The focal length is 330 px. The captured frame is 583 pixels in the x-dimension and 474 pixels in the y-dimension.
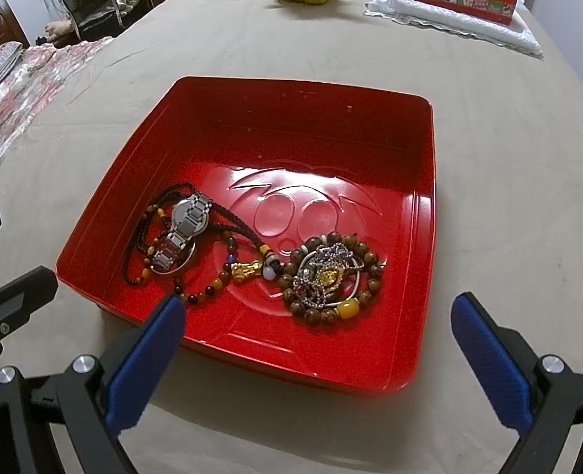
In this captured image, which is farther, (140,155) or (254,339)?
(140,155)

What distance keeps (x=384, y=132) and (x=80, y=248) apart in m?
0.277

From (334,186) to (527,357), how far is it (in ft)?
0.765

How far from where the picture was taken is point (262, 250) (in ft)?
0.824

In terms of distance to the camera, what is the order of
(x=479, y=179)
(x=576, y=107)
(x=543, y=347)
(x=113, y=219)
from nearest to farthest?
1. (x=543, y=347)
2. (x=113, y=219)
3. (x=479, y=179)
4. (x=576, y=107)

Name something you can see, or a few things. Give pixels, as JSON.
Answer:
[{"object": "red tray", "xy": [418, 200]}]

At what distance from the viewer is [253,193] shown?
0.291 m

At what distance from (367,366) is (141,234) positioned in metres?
0.220

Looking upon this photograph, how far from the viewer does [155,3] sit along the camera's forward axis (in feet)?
6.117

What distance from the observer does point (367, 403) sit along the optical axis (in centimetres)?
19.6

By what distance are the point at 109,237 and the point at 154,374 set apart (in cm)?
20.3

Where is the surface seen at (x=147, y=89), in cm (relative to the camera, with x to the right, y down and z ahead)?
(-21.3, -20.6, 40.0)

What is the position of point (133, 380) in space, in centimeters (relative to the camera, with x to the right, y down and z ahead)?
(-4.4, 4.0, 7.4)

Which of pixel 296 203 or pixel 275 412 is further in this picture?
pixel 296 203

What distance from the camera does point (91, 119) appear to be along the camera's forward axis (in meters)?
0.383

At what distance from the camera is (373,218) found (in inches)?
10.43

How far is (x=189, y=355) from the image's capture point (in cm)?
22.3

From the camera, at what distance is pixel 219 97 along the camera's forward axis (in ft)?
0.967
